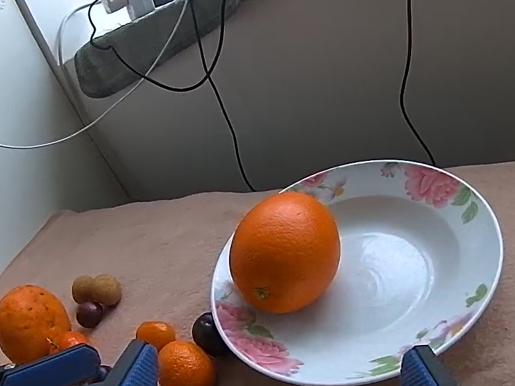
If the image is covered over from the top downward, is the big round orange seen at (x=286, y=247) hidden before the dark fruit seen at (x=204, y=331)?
yes
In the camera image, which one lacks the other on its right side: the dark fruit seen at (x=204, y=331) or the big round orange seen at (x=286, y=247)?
the big round orange
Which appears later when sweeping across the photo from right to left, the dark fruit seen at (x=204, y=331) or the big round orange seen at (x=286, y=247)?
the dark fruit
